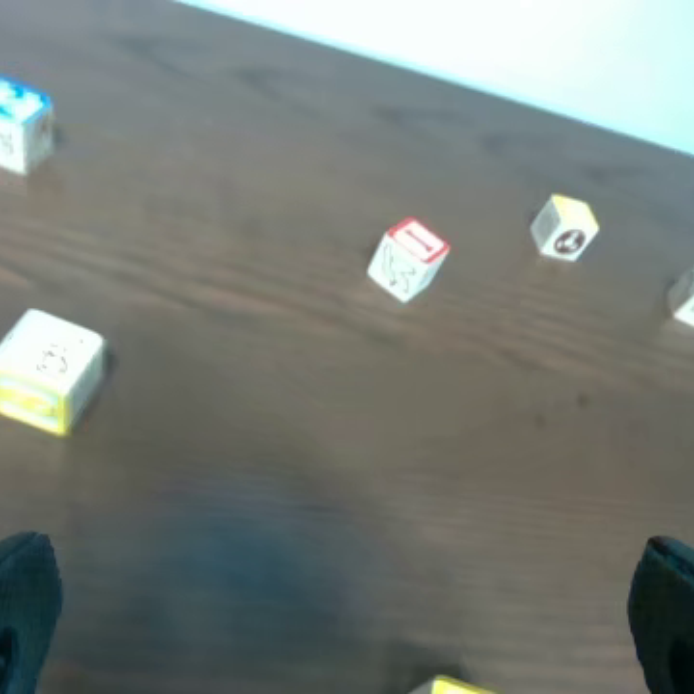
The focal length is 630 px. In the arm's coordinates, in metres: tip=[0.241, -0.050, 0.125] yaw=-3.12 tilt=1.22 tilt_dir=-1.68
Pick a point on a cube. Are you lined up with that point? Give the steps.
Cube: at (47, 359)
Where the gripper would land if lowered vertically: below the image
Gap right in the image ~ -0.075 m
Gap up in the image ~ 0.110 m
Image right, in the arm's axes = (cos(yaw), sin(yaw)) = (cos(-3.12), sin(-3.12)) = (-1.000, -0.022)
Image up, in the arm's axes = (-sin(yaw), cos(yaw)) = (0.022, -1.000)
Move = gap right * image right + gap up * image up = -0.075 * (-1.000, -0.022) + 0.110 * (0.022, -1.000) = (0.077, -0.108) m
Goal = tip + move = (0.241, -0.050) + (0.077, -0.108) = (0.318, -0.158) m
Length of the move = sqrt(0.077**2 + (-0.108)**2) = 0.133 m
Lined up (within 0.02 m)? 0.133 >= 0.02, so no
